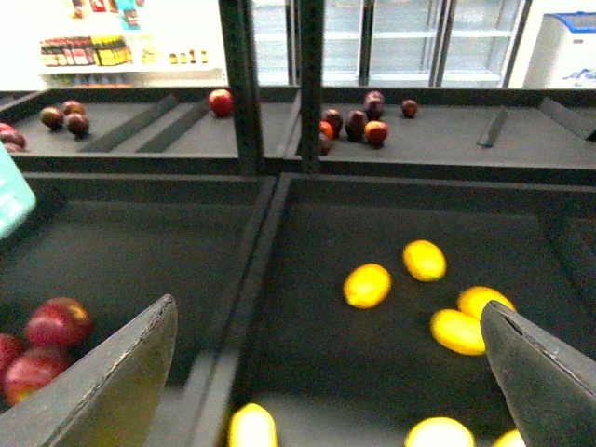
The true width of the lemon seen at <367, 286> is 0.088 meters.
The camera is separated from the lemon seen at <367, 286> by 0.618 meters.
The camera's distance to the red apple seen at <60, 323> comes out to 0.539 meters.
